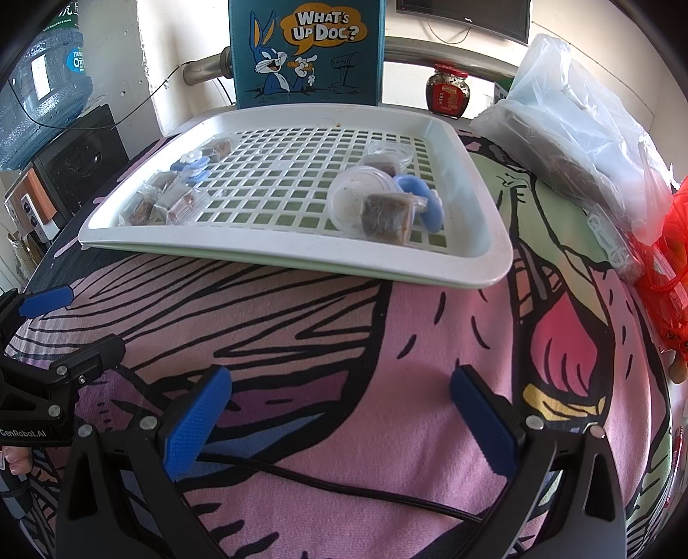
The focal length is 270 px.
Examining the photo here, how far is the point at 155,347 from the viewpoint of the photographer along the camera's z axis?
118 mm

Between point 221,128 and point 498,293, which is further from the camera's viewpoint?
point 221,128

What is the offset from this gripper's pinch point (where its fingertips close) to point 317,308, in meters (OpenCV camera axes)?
(-0.013, -0.027, 0.005)

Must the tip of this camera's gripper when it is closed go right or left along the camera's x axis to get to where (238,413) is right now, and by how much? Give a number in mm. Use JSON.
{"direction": "left", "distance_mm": 47}

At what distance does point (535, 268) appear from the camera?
0.492 ft

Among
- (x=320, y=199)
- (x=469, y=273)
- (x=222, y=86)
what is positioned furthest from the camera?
(x=222, y=86)

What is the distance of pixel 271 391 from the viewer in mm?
109

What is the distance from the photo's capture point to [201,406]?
77 millimetres

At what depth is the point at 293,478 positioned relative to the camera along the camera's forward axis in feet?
0.279

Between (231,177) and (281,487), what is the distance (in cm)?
22.3

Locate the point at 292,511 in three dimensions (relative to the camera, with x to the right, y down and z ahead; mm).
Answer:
(-19, 88, 76)

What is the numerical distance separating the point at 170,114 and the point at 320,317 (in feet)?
1.871

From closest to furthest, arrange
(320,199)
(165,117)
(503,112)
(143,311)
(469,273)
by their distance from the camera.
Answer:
(469,273), (143,311), (320,199), (503,112), (165,117)

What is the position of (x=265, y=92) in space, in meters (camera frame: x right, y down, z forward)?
(-0.132, -0.345, 0.350)

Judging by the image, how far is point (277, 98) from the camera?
1.179 feet

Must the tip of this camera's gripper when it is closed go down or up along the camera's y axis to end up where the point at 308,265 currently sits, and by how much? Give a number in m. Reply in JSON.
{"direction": "up", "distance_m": 0.047}

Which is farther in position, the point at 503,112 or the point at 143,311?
the point at 503,112

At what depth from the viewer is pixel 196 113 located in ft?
1.485

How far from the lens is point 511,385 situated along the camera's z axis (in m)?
0.105

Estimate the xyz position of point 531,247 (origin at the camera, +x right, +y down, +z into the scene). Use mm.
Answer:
(146, -33, 163)

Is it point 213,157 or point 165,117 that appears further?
point 165,117

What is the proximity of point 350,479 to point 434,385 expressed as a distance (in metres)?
0.055

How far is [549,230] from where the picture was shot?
17.6 centimetres

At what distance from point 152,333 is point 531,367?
0.691 ft

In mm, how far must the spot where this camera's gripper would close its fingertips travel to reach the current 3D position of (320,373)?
18

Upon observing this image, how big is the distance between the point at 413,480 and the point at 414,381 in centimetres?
4.5

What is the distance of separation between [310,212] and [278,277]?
48 millimetres
